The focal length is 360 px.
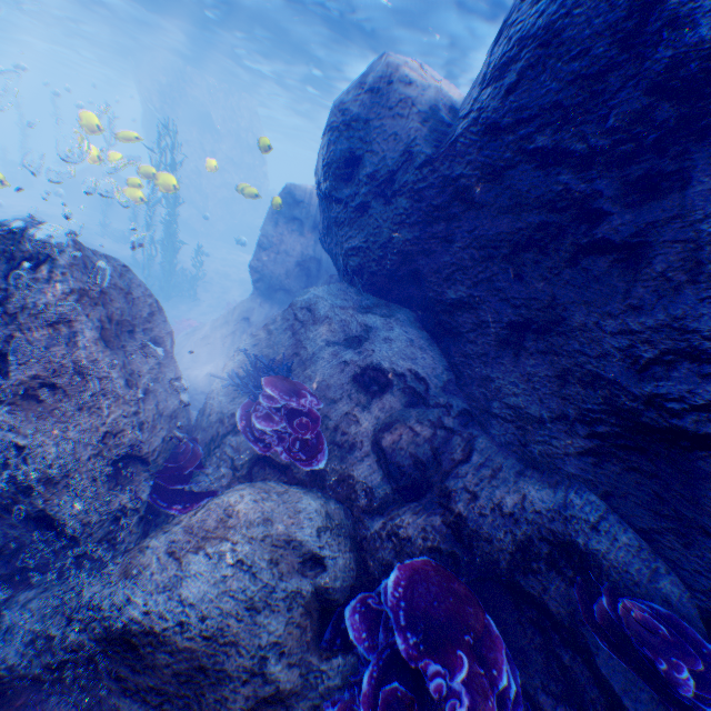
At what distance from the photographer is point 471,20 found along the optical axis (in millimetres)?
11805

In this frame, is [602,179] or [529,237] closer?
[602,179]

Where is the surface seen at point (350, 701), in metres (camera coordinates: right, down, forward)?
(-0.04, 2.70, 2.77)

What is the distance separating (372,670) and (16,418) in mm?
3644

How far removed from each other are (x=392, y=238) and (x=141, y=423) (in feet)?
13.7

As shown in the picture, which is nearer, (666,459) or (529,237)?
(666,459)

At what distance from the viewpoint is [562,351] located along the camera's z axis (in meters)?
3.75

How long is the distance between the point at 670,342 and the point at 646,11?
265 centimetres

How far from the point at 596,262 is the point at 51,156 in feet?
335

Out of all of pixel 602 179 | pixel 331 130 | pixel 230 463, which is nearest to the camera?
pixel 602 179

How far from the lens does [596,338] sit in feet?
11.3

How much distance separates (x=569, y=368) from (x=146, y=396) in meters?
4.70

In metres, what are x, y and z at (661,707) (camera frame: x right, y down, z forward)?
(2.31, 2.66, 2.69)

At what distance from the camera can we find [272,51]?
19562mm

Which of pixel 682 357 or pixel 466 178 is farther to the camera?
pixel 466 178

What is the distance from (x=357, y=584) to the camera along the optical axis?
11.9 feet

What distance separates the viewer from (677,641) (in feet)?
8.84

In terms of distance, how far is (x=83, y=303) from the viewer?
3.51 metres

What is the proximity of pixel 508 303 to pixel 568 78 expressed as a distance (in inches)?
87.2

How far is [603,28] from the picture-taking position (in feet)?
9.89

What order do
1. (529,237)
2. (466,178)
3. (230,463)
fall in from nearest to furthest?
1. (529,237)
2. (466,178)
3. (230,463)

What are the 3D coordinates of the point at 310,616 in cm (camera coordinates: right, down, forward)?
(-38, 223, 304)

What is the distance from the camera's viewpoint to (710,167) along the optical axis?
115 inches
